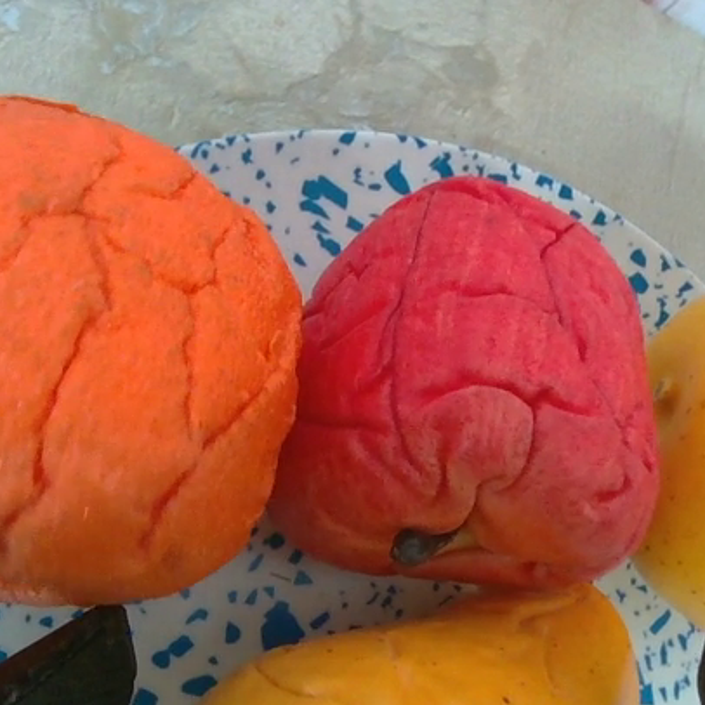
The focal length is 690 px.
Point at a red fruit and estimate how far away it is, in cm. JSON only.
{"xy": [473, 438], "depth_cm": 7.8}
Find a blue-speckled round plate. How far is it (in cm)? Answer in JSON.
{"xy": [318, 183], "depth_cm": 13.2}
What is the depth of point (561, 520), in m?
0.085
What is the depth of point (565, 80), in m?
0.181
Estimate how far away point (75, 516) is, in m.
0.062
